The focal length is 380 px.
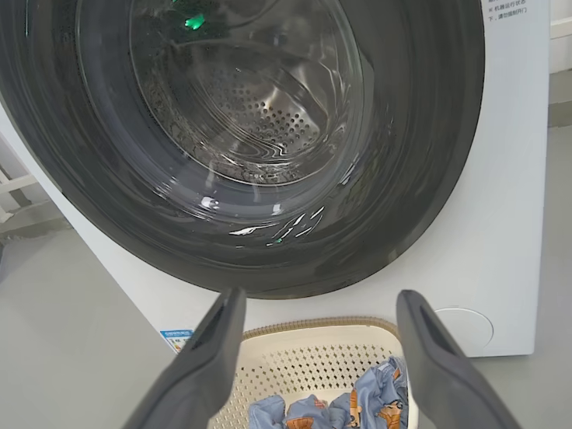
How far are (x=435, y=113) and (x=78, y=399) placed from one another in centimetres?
82.3

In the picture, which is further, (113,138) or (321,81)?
(113,138)

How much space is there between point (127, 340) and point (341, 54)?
0.773m

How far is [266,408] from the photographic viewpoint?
0.467 meters

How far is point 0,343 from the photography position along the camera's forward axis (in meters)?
1.044

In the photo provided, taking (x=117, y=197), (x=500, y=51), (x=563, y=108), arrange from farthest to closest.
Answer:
1. (x=563, y=108)
2. (x=117, y=197)
3. (x=500, y=51)

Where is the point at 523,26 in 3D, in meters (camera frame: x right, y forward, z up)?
(0.186, 0.292, 0.147)

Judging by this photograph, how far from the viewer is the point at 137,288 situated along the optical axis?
582mm

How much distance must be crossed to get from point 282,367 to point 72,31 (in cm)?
49.1

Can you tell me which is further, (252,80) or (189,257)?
(189,257)

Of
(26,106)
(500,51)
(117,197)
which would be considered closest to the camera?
(500,51)

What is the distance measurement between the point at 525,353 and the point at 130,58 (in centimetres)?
60.0

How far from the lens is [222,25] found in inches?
15.41

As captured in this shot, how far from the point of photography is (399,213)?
360 mm

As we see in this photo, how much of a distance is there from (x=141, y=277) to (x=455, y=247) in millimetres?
429

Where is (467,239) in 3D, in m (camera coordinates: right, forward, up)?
(0.200, 0.406, -0.028)

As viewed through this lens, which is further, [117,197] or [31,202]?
[31,202]

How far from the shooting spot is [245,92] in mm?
431

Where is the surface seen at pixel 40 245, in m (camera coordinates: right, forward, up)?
(-0.999, 1.595, -0.128)

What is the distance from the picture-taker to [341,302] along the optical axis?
1.648 ft

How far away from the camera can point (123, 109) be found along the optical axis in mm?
443

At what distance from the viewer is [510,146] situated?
1.122ft

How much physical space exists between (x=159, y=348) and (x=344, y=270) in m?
0.542
